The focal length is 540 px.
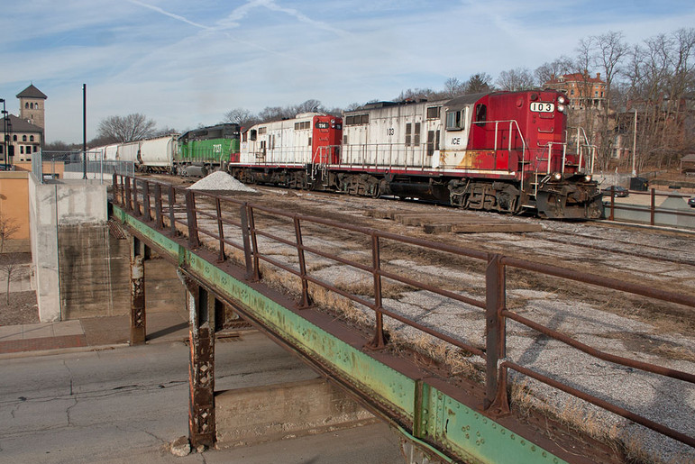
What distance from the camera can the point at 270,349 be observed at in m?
18.7

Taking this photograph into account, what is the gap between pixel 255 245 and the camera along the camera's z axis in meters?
6.42

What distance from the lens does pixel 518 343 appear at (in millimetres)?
4224

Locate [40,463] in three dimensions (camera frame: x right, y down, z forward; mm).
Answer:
(-6300, 4747, 11034)

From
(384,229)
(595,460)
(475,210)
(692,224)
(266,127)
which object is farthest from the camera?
(266,127)

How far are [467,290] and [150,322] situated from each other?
18.9m

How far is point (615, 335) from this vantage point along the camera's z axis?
14.8 feet

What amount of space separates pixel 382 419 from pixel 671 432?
2242mm

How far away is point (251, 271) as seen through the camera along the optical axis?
6.50 metres

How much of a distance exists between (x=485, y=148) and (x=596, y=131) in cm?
4562

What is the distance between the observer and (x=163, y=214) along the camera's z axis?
38.9ft

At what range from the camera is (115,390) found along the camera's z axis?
15035 mm

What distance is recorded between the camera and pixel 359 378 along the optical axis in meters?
4.23

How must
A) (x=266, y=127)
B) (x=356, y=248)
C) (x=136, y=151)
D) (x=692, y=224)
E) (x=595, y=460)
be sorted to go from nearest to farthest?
(x=595, y=460) → (x=356, y=248) → (x=692, y=224) → (x=266, y=127) → (x=136, y=151)

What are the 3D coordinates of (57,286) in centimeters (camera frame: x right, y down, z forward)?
(-1177, 219, 2185)

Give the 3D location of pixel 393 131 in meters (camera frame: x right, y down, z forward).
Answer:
(1.80, -3.96, 21.19)

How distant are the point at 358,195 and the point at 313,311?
1780 cm

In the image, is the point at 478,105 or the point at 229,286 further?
the point at 478,105

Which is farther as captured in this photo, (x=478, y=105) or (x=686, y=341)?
(x=478, y=105)

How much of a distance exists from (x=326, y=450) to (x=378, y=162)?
12276 mm

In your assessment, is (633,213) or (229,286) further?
(633,213)

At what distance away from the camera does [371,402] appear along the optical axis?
403 cm

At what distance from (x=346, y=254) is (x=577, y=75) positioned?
60.0 metres
